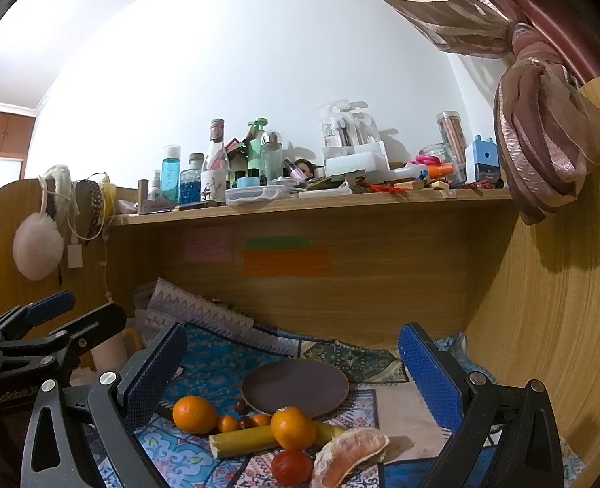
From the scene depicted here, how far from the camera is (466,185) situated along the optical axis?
274mm

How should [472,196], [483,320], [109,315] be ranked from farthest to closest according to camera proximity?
[483,320], [472,196], [109,315]

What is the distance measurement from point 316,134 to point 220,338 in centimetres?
49.5

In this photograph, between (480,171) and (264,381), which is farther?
(264,381)

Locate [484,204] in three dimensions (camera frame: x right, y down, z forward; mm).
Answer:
(288, -65, 309)

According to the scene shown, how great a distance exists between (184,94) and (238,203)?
1.864 ft

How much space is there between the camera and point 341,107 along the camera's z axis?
18.14 inches

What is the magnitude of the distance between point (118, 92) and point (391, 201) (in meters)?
1.124

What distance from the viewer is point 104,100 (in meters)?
0.725

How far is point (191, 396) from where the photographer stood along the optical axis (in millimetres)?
284

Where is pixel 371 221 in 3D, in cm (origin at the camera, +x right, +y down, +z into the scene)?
(14.9, -4.7, 50.5)

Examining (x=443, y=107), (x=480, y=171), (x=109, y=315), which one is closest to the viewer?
(x=109, y=315)

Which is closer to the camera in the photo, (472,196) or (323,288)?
(472,196)

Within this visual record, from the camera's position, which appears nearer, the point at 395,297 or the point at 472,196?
the point at 472,196

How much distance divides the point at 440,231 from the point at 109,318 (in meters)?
0.547

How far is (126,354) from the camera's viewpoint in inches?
15.78

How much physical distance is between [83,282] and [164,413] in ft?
0.984

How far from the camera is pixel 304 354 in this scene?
20.51 inches

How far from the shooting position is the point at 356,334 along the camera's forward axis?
524 mm

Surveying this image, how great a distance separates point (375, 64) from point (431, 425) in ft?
2.473

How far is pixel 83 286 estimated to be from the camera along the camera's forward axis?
357 mm

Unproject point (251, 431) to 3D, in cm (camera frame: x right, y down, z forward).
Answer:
(-6.3, 24.7, 25.9)

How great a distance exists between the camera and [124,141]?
68.6cm
